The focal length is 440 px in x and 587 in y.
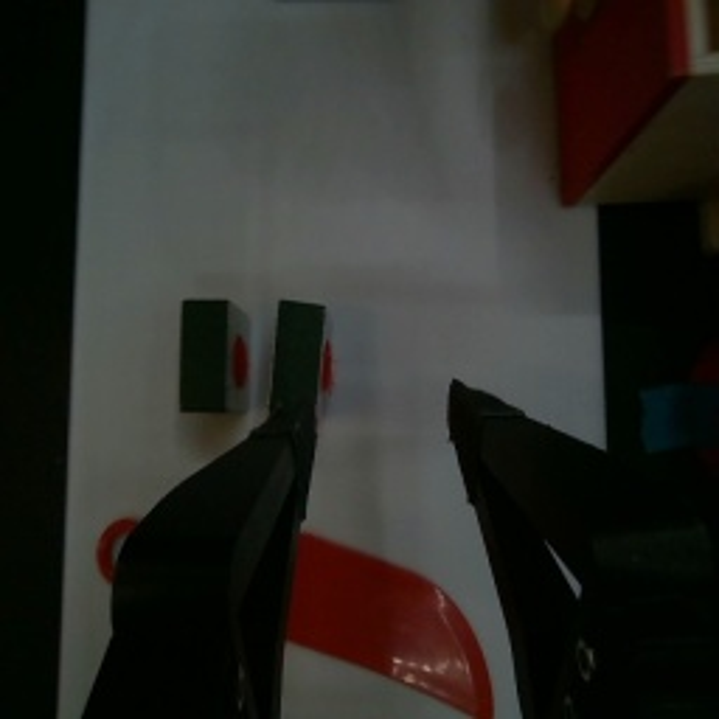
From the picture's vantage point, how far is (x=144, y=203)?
0.759 ft

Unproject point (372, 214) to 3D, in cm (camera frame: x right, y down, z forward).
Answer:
(0.5, -5.7, 22.9)

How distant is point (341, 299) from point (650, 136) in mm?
142

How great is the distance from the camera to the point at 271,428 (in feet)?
0.381

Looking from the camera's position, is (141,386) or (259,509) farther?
(141,386)

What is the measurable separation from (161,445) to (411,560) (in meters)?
0.132

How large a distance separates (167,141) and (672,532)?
250mm

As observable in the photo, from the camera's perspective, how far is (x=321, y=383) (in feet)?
0.661

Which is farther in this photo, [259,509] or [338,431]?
[338,431]

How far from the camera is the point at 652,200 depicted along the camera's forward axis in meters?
0.226

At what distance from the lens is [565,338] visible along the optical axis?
223 millimetres

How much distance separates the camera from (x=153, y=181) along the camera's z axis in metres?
0.232

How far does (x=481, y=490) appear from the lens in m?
0.122

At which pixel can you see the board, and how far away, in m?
(366, 169), 0.231 m

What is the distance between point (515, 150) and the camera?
0.231m

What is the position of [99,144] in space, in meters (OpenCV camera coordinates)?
(-0.141, -0.087, 0.234)

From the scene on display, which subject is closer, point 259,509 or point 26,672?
point 259,509

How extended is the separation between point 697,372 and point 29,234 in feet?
1.150
